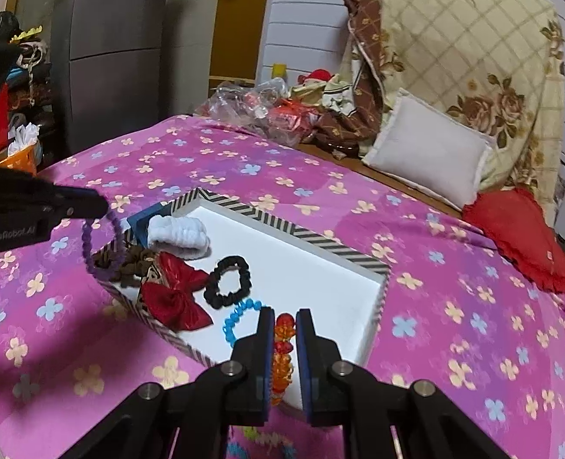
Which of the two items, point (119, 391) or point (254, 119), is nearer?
point (119, 391)

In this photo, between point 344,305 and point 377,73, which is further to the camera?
point 377,73

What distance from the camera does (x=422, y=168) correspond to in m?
0.762

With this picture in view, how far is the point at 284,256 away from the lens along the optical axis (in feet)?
1.225

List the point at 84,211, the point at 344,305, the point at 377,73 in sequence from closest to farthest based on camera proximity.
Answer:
1. the point at 84,211
2. the point at 344,305
3. the point at 377,73

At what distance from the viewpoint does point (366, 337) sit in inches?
10.60

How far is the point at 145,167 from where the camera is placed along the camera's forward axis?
0.560 metres

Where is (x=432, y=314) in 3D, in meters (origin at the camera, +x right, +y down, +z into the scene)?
(0.215, 0.117, 0.322)

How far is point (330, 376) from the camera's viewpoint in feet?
0.222

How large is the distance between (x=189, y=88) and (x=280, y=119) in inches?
38.69

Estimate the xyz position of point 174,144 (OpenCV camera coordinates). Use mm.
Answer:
(-300, -242, 678)

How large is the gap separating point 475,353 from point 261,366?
0.360 meters

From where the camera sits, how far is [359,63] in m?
0.795

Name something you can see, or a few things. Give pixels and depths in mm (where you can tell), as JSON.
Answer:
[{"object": "orange bead bracelet", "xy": [283, 354]}, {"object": "striped-rim tray", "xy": [327, 245], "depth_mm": 368}]

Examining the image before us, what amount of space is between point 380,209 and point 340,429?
43.1 cm

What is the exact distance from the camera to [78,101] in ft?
2.842

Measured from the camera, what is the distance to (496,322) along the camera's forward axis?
0.314 m

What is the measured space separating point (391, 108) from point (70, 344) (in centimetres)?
110.9
